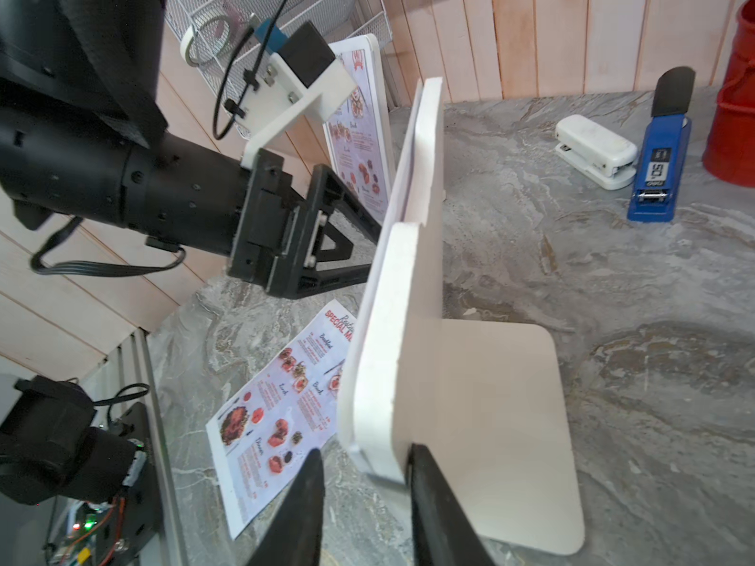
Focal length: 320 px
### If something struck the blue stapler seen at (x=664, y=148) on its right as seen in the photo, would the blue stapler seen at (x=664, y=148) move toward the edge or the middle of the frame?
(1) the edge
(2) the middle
2

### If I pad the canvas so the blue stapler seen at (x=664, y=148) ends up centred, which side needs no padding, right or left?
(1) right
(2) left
2

